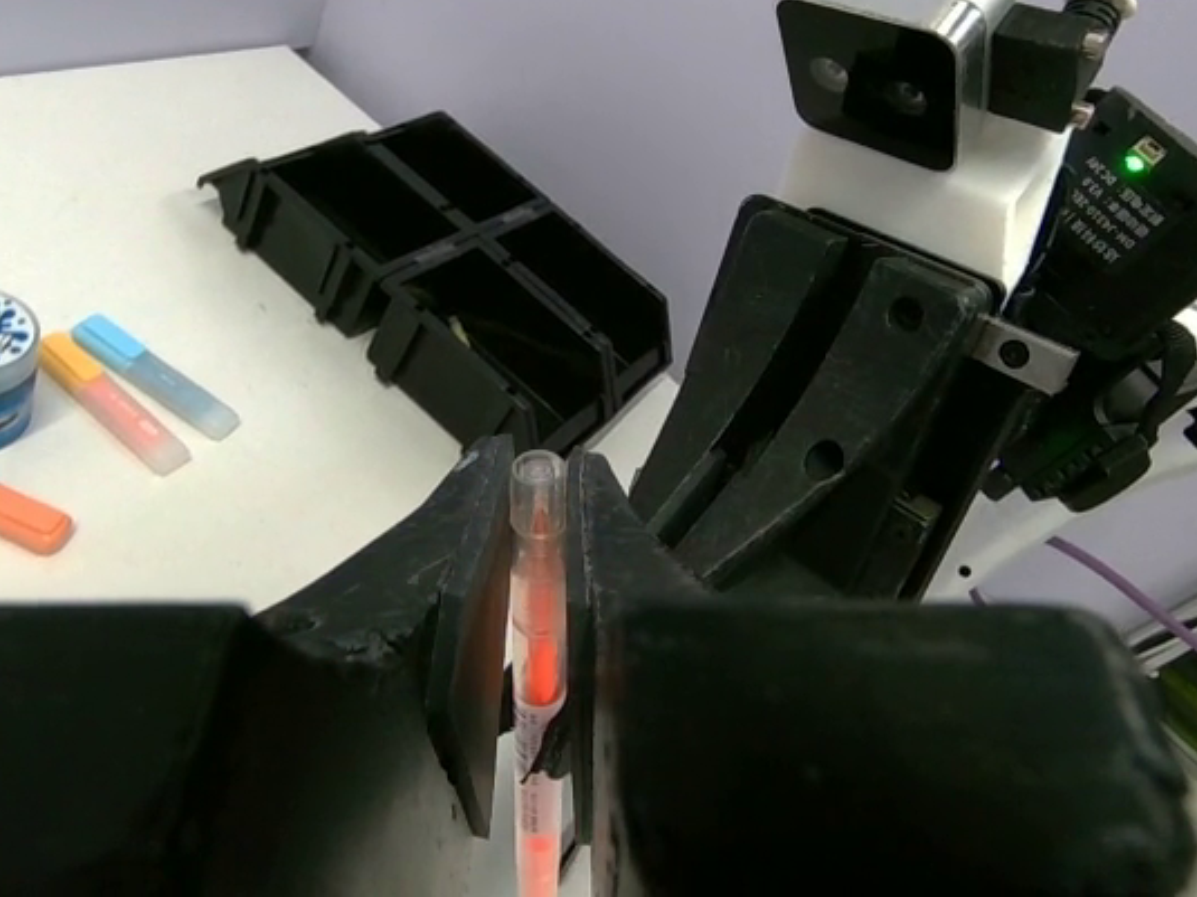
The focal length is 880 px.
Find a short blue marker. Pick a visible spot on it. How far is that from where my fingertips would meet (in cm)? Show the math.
Where the fingertips would meet: pixel (539, 466), depth ~ 14.9 cm
Short blue marker: pixel (99, 336), depth ~ 55.5 cm
Forward = object depth - fingertip depth = 55.5 - 14.9 = 40.6 cm
Right of the fingertips ~ -29.6 cm
Down from the fingertips ~ -3.7 cm
Total distance = sqrt(forward**2 + right**2 + down**2) = sqrt(40.6**2 + (-29.6)**2 + (-3.7)**2) = 50.4 cm
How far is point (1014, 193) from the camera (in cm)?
18.3
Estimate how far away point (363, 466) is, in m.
0.602
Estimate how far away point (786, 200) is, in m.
0.213
